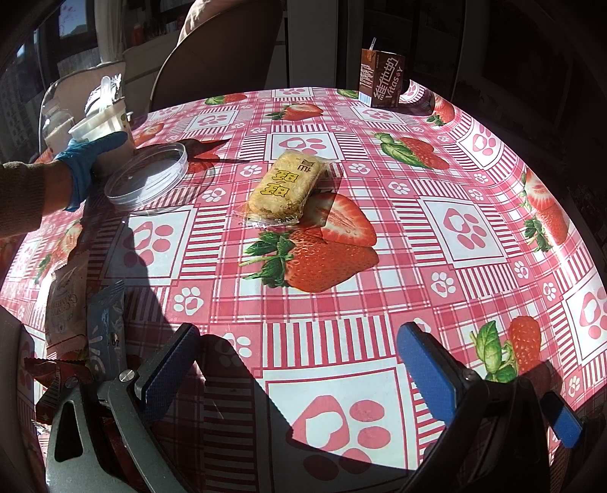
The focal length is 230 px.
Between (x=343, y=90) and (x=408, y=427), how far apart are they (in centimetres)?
41.6

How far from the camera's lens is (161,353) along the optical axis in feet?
0.200

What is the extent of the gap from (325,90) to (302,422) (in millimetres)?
416

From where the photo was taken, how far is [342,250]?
0.109 metres

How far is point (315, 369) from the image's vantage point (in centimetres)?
7.8

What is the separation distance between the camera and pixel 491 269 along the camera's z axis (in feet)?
0.338

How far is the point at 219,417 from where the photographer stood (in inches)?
2.58

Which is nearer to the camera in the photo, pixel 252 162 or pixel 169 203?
pixel 169 203

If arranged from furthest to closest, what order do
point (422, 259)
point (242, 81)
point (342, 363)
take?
point (242, 81) > point (422, 259) > point (342, 363)

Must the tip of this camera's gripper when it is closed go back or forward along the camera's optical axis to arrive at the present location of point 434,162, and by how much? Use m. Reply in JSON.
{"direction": "forward", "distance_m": 0.040}

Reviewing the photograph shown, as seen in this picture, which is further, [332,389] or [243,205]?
[243,205]

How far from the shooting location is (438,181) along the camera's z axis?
0.150m

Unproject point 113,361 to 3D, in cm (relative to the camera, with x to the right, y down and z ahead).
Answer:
(-7.3, 4.1, 6.4)

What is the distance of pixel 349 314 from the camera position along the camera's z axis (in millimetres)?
90

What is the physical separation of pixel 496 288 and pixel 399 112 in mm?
273

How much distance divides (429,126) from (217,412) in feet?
1.097

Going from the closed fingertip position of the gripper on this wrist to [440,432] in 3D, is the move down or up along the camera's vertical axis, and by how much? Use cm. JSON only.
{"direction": "down", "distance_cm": 3.2}

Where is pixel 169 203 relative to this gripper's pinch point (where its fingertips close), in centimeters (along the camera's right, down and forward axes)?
(-8.2, -7.0, 0.0)

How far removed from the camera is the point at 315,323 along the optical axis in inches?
3.46

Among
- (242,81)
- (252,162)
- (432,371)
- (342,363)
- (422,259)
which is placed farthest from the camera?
(242,81)

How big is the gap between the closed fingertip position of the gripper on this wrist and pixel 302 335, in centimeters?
4.6

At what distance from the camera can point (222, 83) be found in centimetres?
42.8

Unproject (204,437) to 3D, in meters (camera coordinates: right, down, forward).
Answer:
(-0.033, 0.064, 0.060)

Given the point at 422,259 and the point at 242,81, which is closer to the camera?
the point at 422,259

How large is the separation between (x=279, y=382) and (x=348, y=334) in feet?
0.105

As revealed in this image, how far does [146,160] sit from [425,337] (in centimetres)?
23.5

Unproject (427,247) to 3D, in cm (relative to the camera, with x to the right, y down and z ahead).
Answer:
(6.9, -0.5, 11.1)
